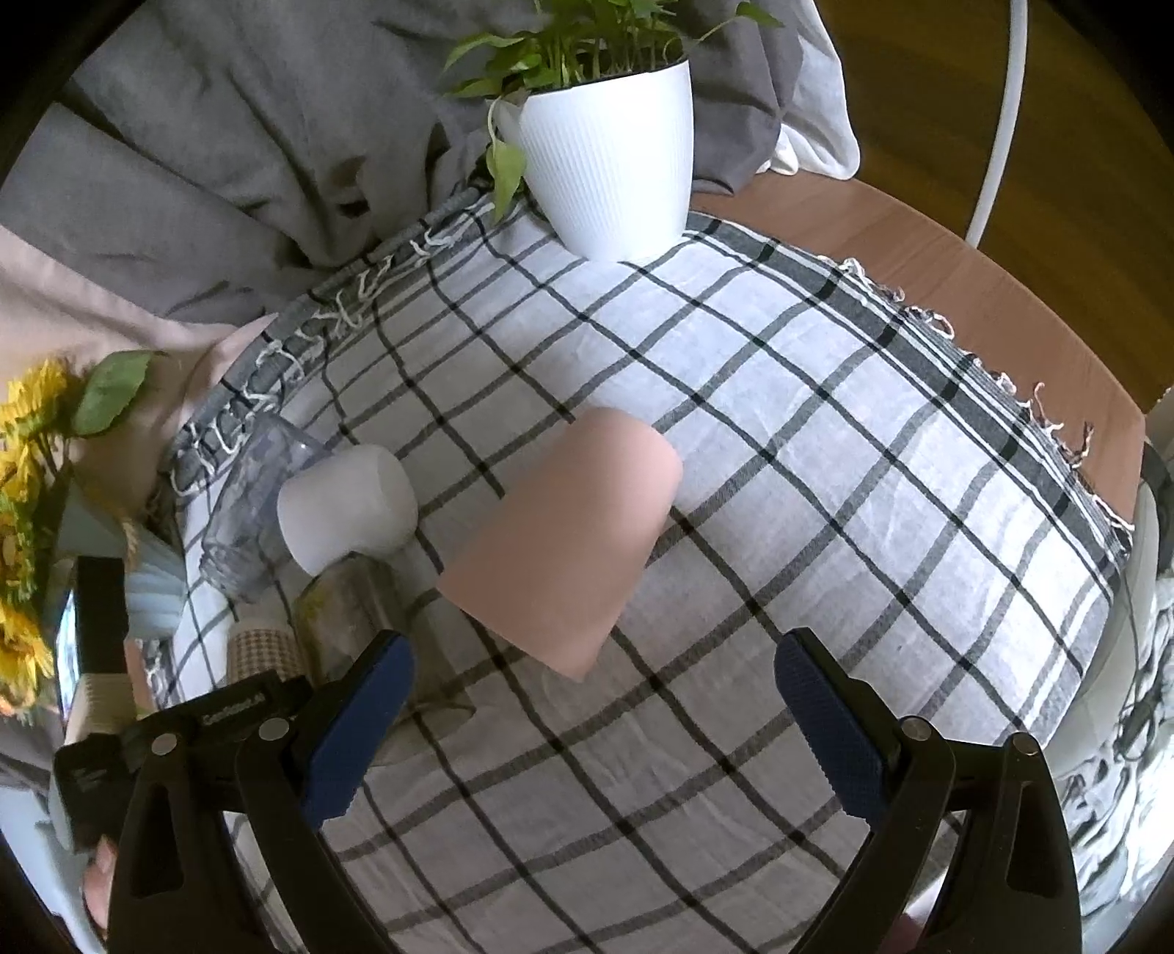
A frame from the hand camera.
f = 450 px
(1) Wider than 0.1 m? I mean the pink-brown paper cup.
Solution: No
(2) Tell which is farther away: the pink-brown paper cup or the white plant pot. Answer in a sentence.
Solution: The white plant pot is further.
